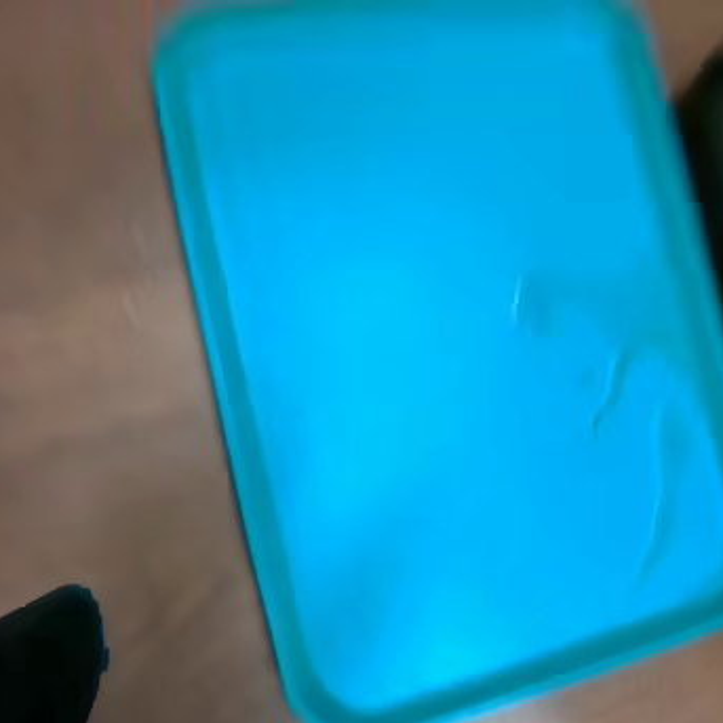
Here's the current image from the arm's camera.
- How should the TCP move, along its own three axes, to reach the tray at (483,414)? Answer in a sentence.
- Shift 3.0 cm to the right, 12.0 cm down and 27.9 cm forward.
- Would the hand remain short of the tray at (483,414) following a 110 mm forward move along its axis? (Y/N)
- Y
